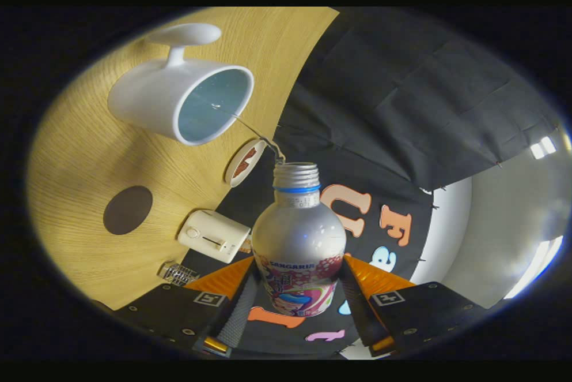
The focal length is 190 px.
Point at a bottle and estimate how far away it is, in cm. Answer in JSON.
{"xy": [298, 234], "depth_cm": 10.3}
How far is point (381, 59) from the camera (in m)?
0.467
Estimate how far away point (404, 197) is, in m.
1.046
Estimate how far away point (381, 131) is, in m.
0.813
